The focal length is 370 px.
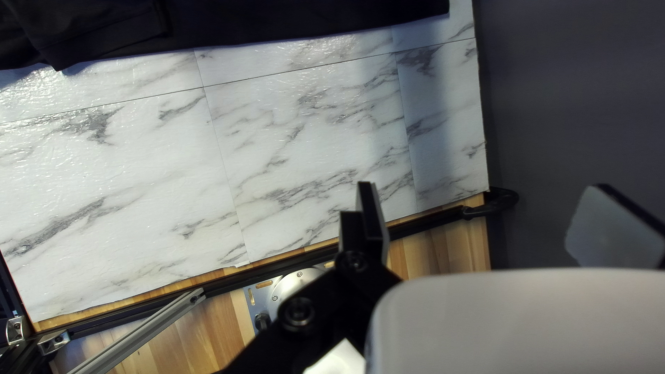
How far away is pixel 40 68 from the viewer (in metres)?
0.460

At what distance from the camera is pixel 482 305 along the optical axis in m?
0.073

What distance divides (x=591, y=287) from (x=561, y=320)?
0.014 meters

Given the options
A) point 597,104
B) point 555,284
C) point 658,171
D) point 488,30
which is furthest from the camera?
point 488,30

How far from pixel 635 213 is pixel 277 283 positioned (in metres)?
0.529

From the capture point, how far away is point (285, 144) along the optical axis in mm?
565

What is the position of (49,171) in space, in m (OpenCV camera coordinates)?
(-0.360, -0.023, 0.482)

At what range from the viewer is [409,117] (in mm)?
616

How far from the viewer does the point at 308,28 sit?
1.765 feet

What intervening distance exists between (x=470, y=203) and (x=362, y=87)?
301 millimetres

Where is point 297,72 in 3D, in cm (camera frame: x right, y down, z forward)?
(-3.7, -17.7, 55.1)

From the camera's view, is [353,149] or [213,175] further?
[353,149]

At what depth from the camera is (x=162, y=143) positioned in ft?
1.690

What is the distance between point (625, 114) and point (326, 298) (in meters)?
0.566

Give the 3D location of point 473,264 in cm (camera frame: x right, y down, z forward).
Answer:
(29.8, 14.8, 71.8)

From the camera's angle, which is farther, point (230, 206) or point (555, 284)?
point (230, 206)

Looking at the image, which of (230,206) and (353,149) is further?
(353,149)

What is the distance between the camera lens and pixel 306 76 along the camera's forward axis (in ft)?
1.824

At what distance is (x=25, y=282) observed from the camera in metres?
0.496

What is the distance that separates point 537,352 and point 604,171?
59.2 cm

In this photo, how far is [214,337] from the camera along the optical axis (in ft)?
1.939

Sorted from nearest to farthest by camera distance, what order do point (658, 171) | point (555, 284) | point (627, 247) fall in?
point (555, 284)
point (627, 247)
point (658, 171)

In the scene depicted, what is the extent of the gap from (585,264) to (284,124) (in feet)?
1.530
